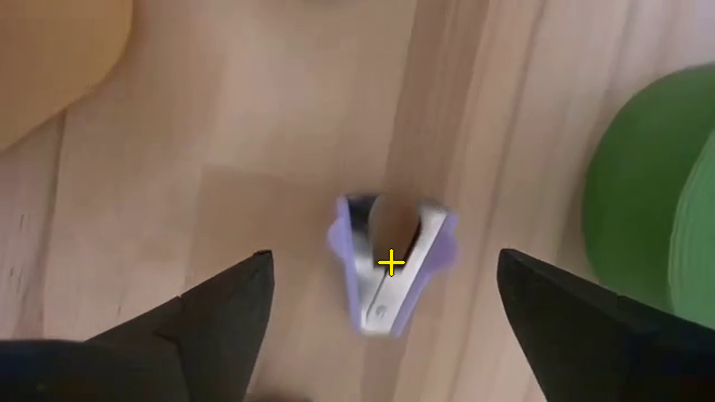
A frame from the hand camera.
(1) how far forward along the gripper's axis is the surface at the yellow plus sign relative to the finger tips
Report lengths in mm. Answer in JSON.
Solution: {"result_mm": 32}
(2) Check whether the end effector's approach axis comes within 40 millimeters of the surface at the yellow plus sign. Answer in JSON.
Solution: {"result": true}
